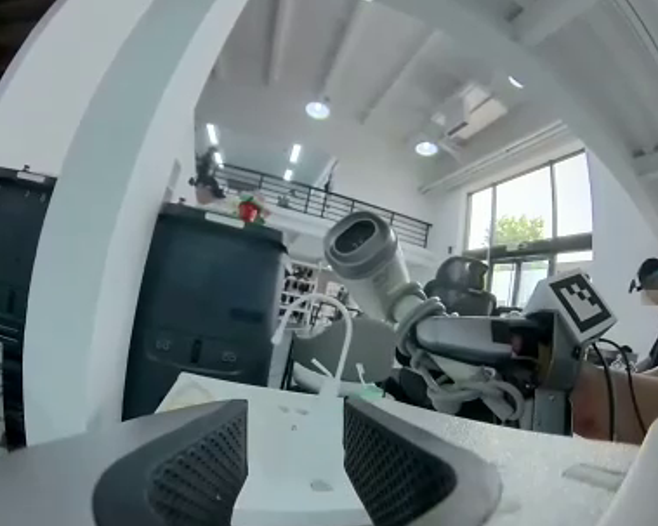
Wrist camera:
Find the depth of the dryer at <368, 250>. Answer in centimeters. 25cm
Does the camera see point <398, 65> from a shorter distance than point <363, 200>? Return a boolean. True
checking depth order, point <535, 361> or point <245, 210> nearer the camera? Point <535, 361>
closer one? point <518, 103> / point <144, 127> Point <144, 127>
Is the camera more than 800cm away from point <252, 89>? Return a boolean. False
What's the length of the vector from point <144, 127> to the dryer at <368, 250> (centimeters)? 66cm
